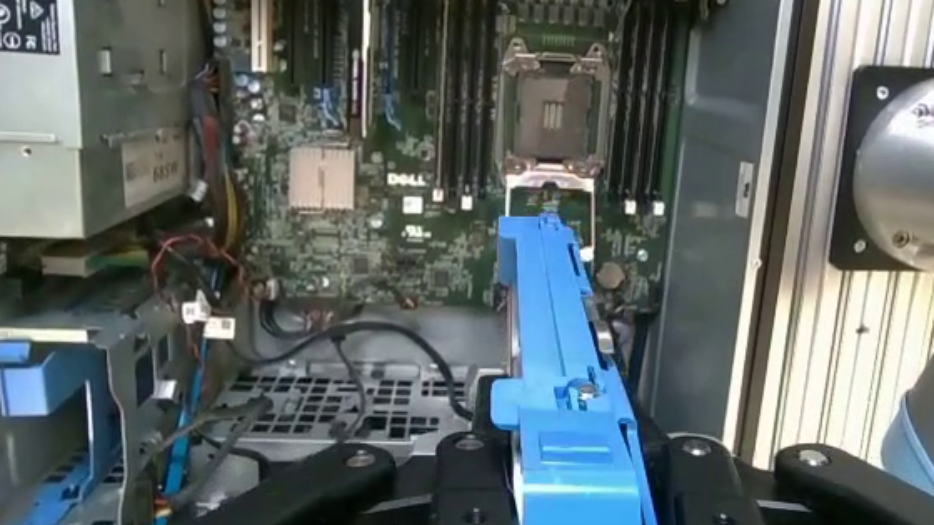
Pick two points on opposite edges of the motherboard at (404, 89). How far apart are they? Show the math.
Real size ≈ 31.4 cm
Endpoints: (229, 89), (679, 89)
Size in the image = 679 − 229 = 450 px
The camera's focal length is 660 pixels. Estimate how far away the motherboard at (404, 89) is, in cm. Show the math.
Distance from the camera = focal length × real size ÷ size in the image = 660 × 31.4 ÷ 450 = 46.1 cm
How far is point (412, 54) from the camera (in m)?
0.453
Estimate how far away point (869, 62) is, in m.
0.507
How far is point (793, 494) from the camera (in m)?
0.112
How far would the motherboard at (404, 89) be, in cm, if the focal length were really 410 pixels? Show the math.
Distance from the camera = focal length × real size ÷ size in the image = 410 × 31.4 ÷ 450 = 28.6 cm
